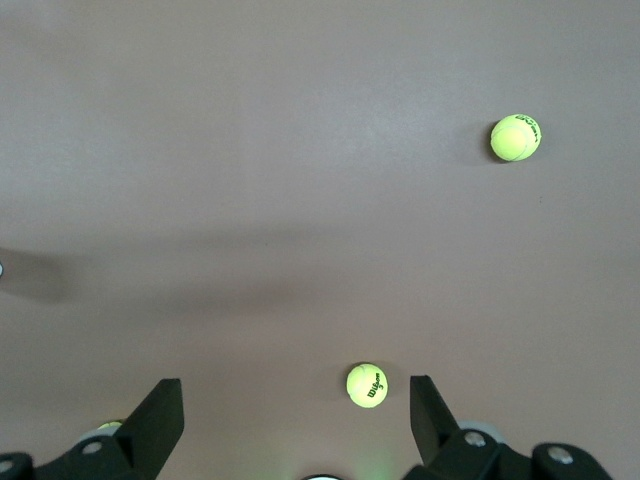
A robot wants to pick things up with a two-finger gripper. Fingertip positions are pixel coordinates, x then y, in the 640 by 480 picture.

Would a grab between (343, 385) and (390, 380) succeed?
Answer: Yes

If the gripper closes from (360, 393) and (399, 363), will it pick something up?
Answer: No

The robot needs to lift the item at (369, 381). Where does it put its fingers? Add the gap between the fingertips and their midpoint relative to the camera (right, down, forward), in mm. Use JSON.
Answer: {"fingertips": [[341, 386], [392, 378]], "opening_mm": 85, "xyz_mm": [74, 235, 644]}

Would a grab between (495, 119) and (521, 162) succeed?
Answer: Yes

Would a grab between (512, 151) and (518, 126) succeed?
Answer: No

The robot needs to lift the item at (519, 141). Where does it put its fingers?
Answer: [[510, 109], [515, 166]]

